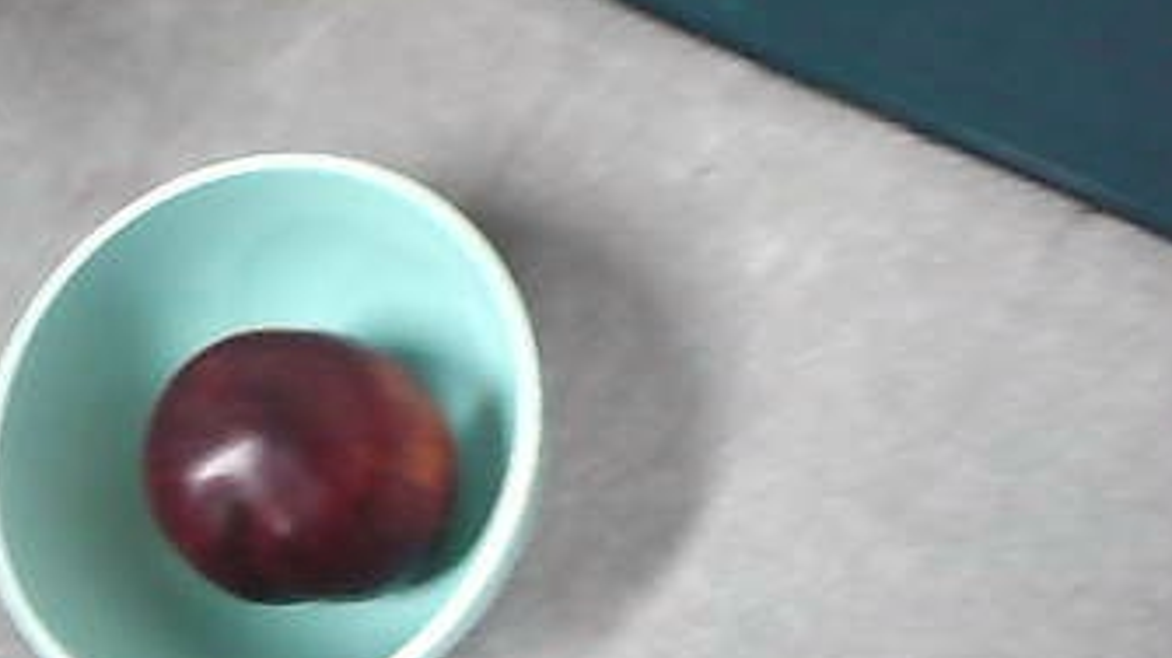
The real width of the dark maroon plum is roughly 6.4 centimeters.
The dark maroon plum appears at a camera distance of 30.4 centimeters.
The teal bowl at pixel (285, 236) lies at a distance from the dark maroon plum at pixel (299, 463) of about 6.6 centimeters.
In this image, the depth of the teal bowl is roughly 35.0 centimeters.
